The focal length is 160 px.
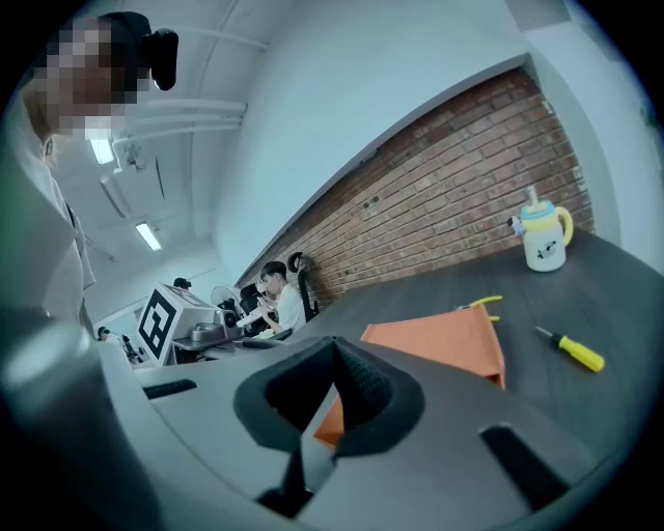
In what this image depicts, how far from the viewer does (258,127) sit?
1.066m

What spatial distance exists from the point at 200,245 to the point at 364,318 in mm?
4937

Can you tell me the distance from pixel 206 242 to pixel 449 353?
5.217m

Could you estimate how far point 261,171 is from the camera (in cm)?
123.9

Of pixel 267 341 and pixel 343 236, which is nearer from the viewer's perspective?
pixel 267 341

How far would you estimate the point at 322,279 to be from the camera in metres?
1.401

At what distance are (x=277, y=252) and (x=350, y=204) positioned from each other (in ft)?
3.781

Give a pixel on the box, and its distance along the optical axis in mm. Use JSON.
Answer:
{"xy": [446, 340], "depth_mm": 196}

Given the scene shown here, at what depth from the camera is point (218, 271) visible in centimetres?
381.8

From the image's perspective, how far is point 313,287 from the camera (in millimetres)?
1536

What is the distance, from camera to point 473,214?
55.0 cm

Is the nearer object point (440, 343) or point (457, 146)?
point (440, 343)

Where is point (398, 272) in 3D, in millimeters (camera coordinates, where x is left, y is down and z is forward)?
(-395, 71, 900)

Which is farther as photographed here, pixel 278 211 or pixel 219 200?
pixel 219 200

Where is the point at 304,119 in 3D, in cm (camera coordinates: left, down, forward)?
(18.1, -89.1, 78.5)

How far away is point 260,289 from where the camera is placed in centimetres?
208.4

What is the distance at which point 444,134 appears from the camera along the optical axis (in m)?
0.499

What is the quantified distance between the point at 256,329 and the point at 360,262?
5.847 feet
